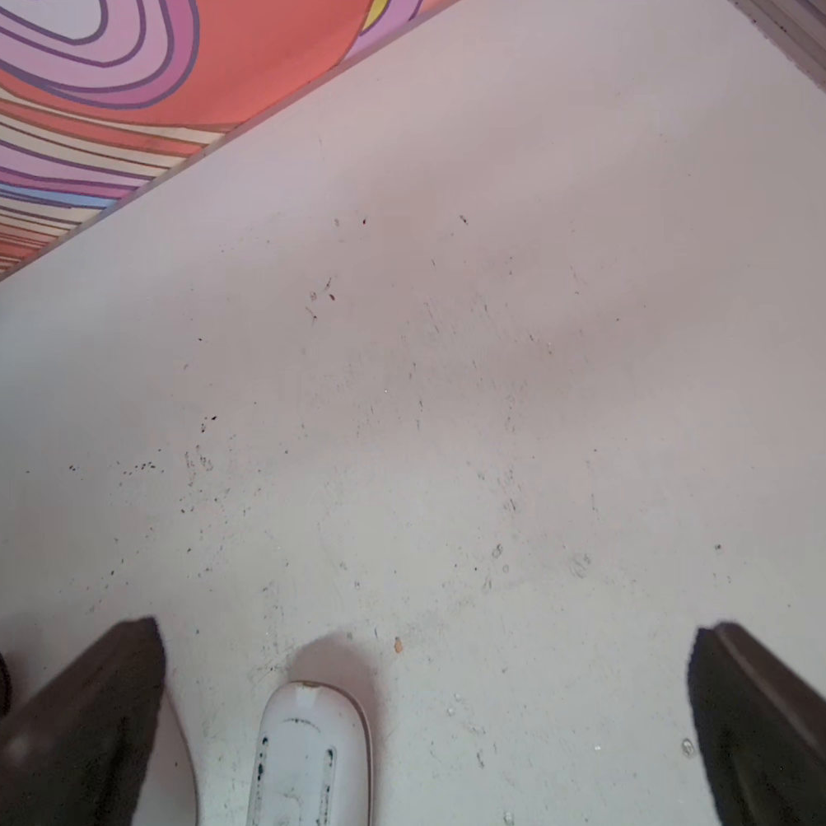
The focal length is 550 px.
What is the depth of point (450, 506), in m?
0.284
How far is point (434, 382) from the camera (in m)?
0.313
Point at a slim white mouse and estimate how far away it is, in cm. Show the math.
Position in the image: (314, 754)
Endpoints: (256, 758), (371, 758)
Size in the image = 371 − 256 = 115 px
True size ≈ 5.2 cm
Distance = focal length × true size / size in the image = 550 × 5.2 / 115 = 24.9 cm
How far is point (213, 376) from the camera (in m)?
0.370
